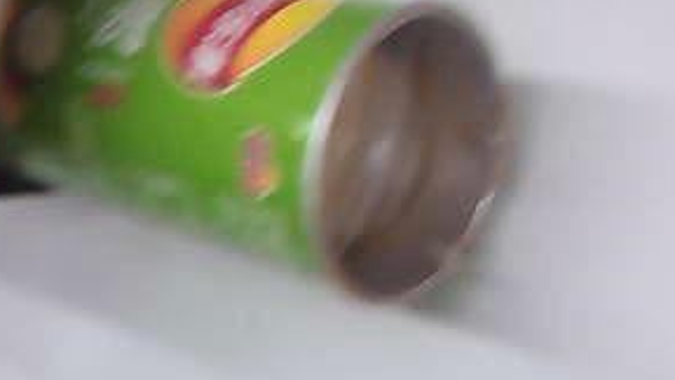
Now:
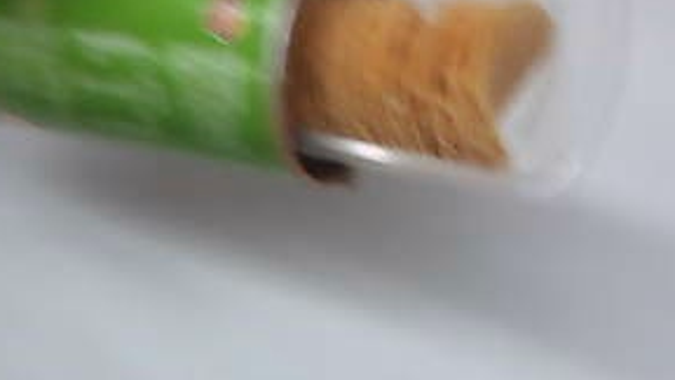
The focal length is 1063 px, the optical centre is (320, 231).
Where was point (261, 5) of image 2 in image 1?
moved
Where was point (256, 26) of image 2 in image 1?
moved
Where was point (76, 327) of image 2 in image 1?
out of view
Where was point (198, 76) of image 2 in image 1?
moved
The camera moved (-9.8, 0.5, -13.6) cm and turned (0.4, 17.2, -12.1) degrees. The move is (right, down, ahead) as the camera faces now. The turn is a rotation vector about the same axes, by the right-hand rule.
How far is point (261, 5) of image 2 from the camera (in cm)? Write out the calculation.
Match in image 1: it moved, so can't triangulate
Estimated depth ≈ 26.6 cm
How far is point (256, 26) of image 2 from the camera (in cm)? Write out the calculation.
Match in image 1: it moved, so can't triangulate
Estimated depth ≈ 26.6 cm
